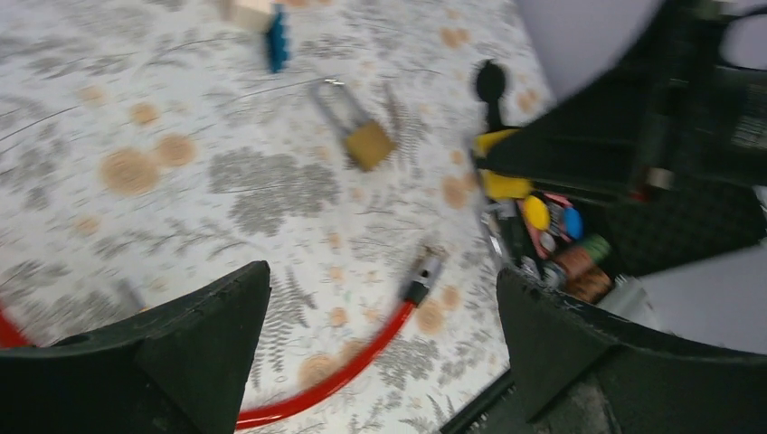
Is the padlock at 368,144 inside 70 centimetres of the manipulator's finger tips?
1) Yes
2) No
1) Yes

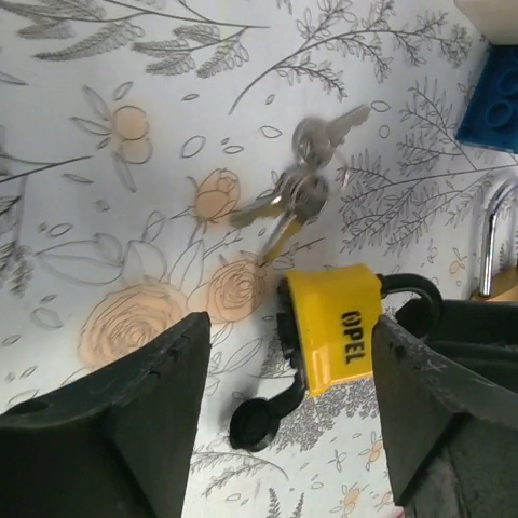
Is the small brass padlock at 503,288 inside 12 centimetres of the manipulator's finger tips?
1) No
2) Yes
1) No

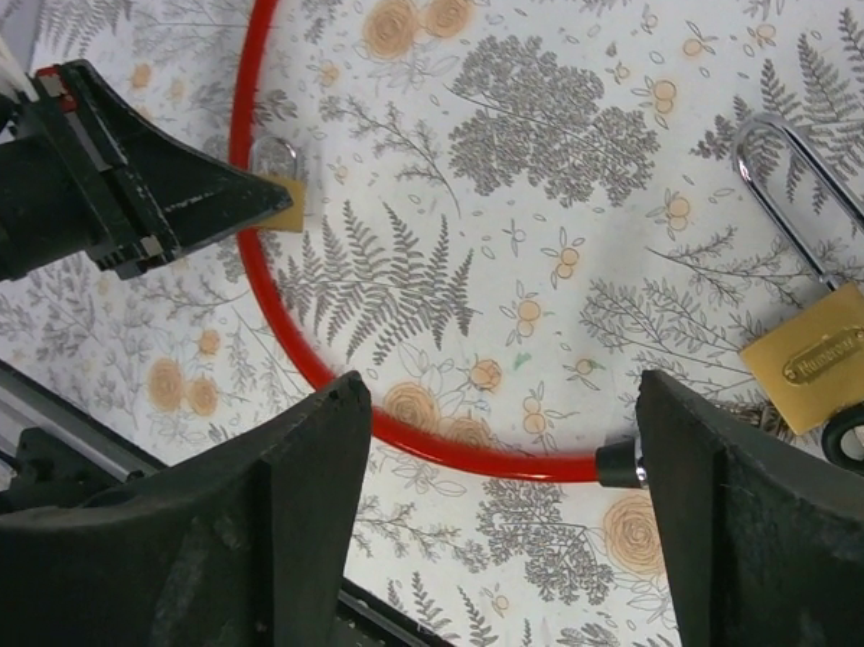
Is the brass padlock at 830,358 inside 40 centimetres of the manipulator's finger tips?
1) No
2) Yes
2) Yes

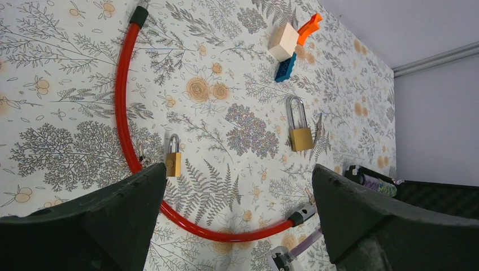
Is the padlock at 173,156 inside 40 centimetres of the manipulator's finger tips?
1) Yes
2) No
1) Yes

